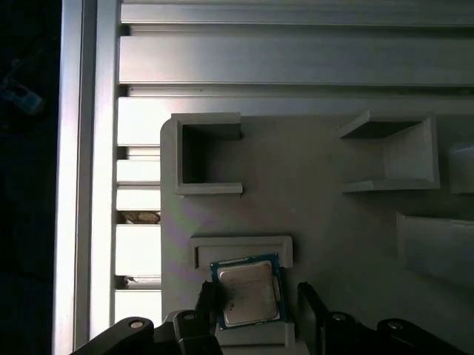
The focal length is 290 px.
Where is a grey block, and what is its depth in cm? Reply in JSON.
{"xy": [435, 245], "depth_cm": 14.6}
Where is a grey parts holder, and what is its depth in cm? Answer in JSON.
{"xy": [402, 143], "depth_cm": 15.7}
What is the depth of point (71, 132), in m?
0.181
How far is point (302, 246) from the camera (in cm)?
17.3
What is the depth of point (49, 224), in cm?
98.2
